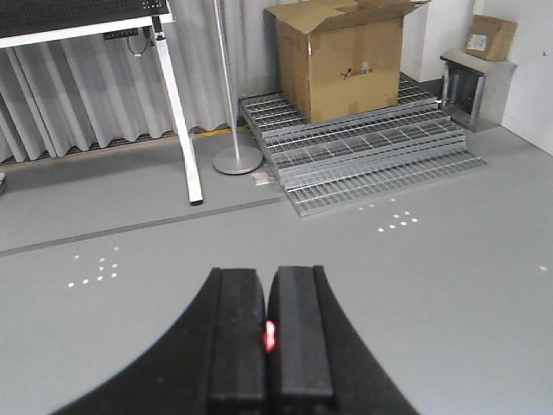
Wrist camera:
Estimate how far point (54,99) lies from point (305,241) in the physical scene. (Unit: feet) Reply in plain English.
roughly 5.0 feet

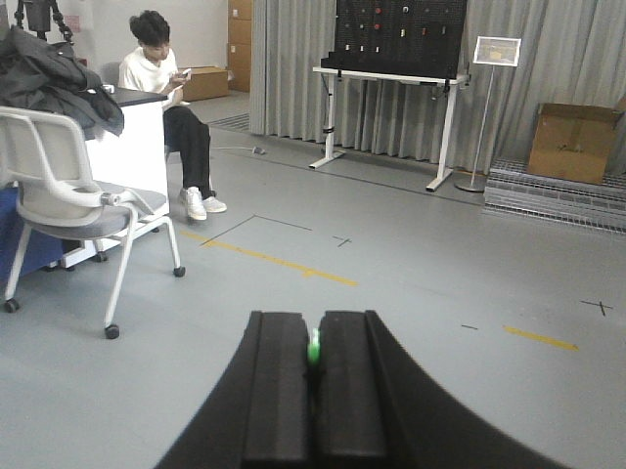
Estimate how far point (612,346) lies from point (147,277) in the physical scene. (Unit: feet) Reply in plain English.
roughly 6.6 feet

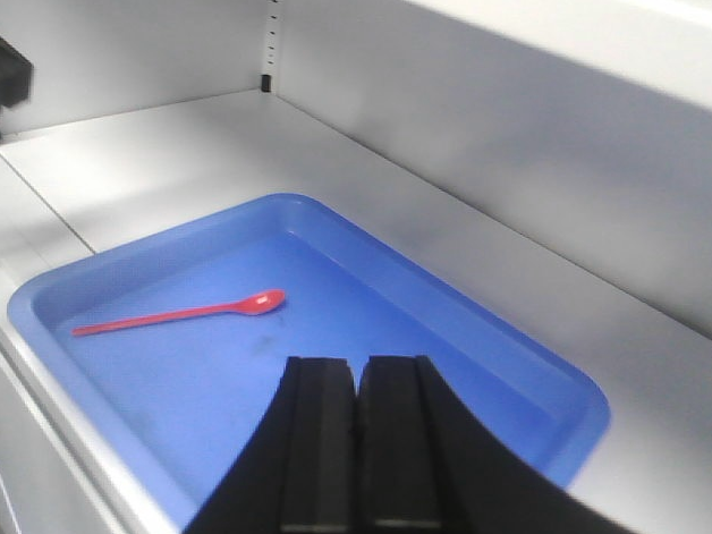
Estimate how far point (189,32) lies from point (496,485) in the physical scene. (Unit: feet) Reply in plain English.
roughly 2.3 feet

